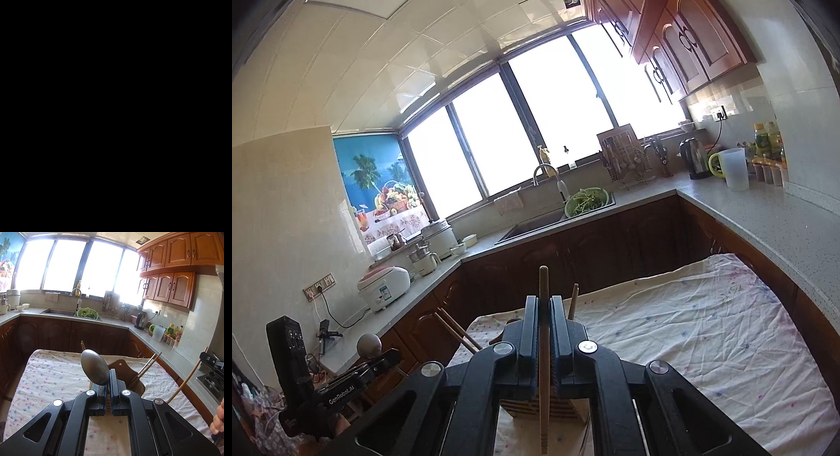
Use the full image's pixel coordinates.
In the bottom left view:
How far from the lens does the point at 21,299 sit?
1202 mm

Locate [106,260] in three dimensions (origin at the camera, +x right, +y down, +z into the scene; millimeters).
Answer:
(-84, -1515, 1507)

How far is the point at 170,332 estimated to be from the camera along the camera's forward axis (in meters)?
1.234

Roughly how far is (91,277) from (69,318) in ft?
3.316

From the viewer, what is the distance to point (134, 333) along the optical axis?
47.80 inches

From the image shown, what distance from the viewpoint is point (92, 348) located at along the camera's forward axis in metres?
1.349

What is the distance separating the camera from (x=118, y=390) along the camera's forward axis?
0.082m

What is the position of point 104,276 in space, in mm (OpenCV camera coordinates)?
(-124, -1208, 1634)

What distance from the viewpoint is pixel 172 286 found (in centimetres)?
95.7

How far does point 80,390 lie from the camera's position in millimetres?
359

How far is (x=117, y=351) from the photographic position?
4.777ft

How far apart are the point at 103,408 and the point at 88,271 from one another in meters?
2.008

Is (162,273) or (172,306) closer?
(162,273)

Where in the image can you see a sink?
(59, 312)

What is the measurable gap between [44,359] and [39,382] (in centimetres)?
15.7

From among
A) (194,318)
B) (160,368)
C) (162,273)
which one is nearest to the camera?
(160,368)

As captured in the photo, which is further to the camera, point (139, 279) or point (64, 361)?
point (139, 279)

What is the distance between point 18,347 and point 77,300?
3.627 feet
